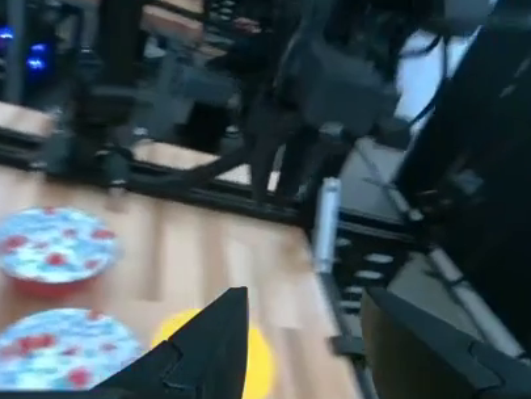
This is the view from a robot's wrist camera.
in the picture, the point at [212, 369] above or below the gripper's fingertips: below
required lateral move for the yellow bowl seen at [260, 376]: left
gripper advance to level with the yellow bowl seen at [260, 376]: 25.3 cm
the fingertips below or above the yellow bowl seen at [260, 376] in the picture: above
